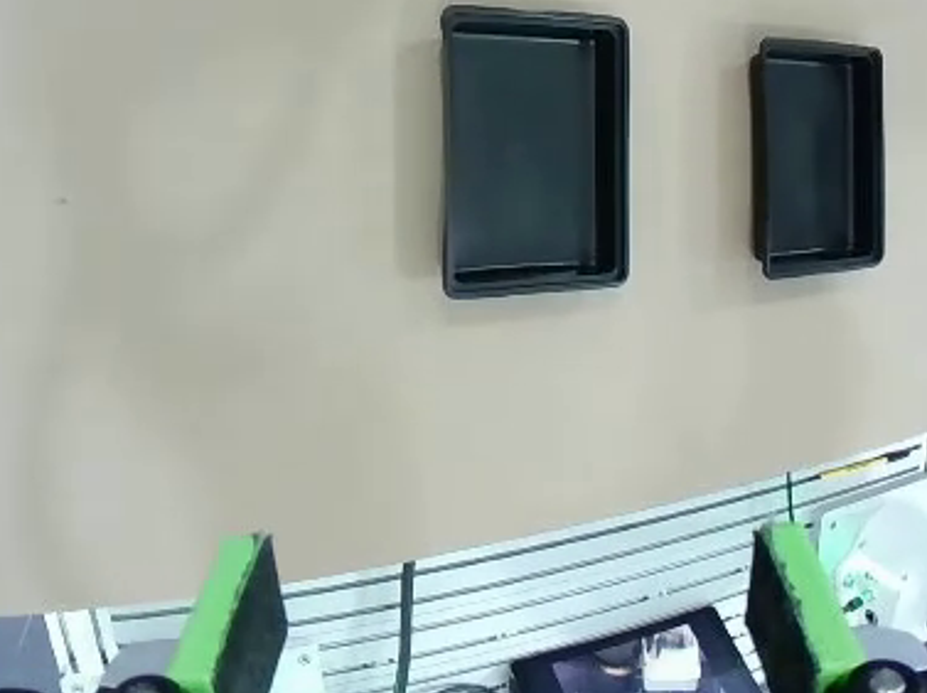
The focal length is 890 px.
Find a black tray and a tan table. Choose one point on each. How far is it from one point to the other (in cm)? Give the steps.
Black tray: pixel (532, 151), depth ≈ 61.5 cm
Tan table: pixel (170, 293), depth ≈ 52.9 cm
Gap in the image plane ≈ 24.9 cm
Depth gap = 61.5 − 52.9 = 8.6 cm
Straight-line distance = √(gap in the image plane² + depth gap²) = √(24.9² + 8.6²) = 26.3 cm
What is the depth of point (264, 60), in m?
0.533
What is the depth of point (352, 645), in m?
0.758
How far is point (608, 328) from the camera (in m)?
0.661
